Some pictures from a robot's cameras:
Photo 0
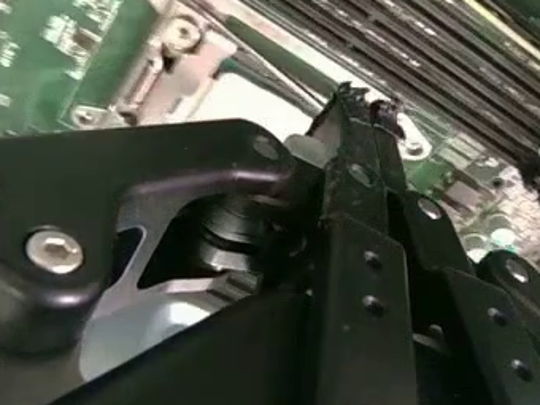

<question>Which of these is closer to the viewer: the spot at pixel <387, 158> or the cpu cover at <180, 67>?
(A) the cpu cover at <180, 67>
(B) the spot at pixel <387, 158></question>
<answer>(B)</answer>
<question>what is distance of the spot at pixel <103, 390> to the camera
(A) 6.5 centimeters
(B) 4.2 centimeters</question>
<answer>(A)</answer>
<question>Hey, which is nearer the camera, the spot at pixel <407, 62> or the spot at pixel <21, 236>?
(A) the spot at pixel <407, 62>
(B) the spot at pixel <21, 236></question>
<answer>(B)</answer>
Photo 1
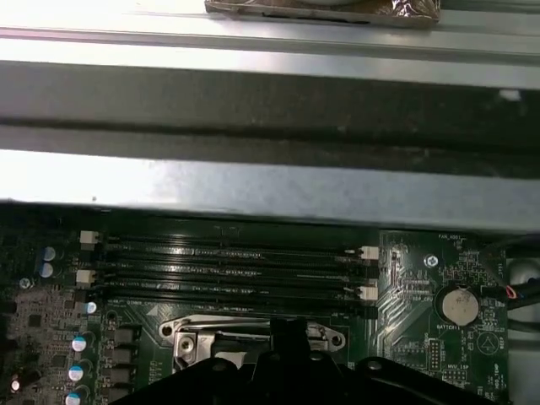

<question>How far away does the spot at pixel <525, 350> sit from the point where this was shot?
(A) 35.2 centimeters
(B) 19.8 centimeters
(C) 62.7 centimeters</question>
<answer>(B)</answer>
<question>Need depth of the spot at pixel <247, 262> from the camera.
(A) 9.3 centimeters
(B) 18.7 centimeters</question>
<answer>(B)</answer>
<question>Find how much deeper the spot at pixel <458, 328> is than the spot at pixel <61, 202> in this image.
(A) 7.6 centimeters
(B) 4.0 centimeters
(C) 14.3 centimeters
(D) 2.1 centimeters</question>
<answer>(C)</answer>
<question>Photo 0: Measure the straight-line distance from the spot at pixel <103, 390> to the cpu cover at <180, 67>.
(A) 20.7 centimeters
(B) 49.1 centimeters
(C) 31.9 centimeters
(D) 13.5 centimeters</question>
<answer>(D)</answer>
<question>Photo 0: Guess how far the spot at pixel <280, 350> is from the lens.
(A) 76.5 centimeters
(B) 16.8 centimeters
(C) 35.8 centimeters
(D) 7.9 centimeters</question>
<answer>(D)</answer>
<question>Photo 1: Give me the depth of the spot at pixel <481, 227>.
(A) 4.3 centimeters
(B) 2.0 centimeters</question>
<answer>(A)</answer>
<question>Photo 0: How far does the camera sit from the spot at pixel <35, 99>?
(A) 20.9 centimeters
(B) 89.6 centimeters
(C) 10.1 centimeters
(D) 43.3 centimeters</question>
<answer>(A)</answer>
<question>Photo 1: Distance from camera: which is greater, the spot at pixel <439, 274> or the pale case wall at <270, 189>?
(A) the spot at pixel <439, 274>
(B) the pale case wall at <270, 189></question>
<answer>(A)</answer>
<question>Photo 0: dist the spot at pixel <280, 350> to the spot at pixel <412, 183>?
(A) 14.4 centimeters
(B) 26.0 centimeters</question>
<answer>(A)</answer>
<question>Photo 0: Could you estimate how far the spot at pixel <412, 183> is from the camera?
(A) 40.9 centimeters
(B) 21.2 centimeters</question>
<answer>(B)</answer>
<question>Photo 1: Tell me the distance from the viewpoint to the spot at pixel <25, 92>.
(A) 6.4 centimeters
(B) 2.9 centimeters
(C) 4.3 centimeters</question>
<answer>(C)</answer>
